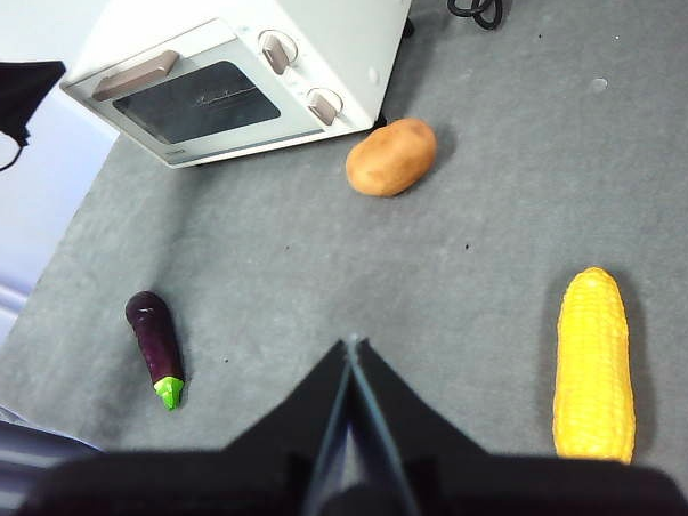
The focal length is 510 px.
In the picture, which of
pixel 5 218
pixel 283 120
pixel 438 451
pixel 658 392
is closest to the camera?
pixel 438 451

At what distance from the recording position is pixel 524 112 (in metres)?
0.476

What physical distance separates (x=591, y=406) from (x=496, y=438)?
8.3 centimetres

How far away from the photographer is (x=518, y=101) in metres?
0.485

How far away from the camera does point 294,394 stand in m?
0.099

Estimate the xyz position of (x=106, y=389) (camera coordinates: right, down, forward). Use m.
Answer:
(-0.288, 0.160, 0.637)

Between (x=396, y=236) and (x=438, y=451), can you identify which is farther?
(x=396, y=236)

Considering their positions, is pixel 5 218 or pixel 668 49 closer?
pixel 668 49

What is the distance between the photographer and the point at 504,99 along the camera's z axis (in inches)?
19.50

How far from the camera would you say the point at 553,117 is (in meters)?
0.454

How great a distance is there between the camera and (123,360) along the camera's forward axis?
645 millimetres

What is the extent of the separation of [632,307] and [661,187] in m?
0.096

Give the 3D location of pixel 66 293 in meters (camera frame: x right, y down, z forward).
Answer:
(-0.428, 0.055, 0.810)

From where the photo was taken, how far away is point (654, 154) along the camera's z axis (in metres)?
0.387

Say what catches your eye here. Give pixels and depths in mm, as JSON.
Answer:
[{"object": "worktop", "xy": [325, 266], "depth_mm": 527}]

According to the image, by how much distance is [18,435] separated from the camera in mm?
1477

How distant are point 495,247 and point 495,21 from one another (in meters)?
0.268

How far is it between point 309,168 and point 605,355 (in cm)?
40.3
